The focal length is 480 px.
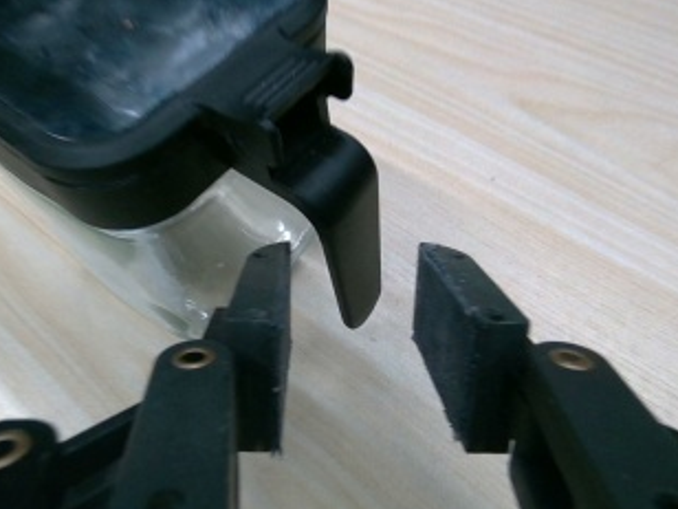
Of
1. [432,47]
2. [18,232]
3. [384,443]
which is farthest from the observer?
[432,47]

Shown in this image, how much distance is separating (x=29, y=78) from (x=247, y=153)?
44mm

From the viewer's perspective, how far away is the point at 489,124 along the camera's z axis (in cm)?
20.3

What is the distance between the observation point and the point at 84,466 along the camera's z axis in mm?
60

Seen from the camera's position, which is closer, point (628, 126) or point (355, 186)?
point (355, 186)

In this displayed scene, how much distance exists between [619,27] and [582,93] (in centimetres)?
5.6

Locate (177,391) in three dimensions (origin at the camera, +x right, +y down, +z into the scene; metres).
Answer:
(-0.021, 0.017, 0.060)

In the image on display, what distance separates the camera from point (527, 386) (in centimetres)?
7.2

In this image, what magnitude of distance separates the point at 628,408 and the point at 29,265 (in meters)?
0.18

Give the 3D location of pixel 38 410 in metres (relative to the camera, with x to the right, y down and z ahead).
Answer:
(-0.091, 0.047, 0.140)

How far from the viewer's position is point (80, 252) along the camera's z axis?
169mm

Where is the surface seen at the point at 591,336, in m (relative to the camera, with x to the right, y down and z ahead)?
(0.080, 0.026, 0.156)

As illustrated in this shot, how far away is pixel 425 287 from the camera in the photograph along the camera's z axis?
9.7 cm

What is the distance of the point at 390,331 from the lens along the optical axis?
15.5cm

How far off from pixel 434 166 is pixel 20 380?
0.535 feet

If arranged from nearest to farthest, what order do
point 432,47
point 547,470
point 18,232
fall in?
point 547,470
point 18,232
point 432,47

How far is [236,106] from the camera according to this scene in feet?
0.27

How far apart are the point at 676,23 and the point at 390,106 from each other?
15.4cm

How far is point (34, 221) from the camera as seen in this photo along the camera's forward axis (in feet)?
0.57

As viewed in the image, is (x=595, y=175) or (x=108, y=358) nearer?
(x=108, y=358)

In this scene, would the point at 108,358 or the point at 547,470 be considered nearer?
the point at 547,470

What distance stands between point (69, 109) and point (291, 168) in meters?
0.04

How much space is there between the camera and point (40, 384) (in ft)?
0.47
